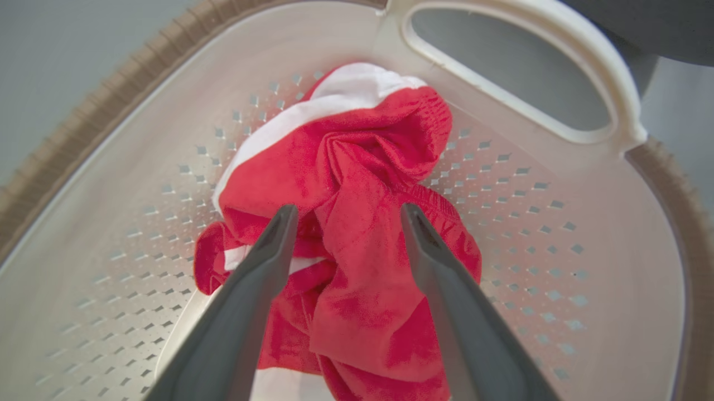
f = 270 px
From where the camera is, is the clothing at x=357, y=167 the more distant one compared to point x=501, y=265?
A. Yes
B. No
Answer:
B
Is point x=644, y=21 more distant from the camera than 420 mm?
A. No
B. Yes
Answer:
A
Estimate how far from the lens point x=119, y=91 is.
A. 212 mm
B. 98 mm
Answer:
B
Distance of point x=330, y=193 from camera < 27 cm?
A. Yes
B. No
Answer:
A
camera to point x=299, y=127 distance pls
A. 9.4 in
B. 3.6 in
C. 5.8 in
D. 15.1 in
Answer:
C
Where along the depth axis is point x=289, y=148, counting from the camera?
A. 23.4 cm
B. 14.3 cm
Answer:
B
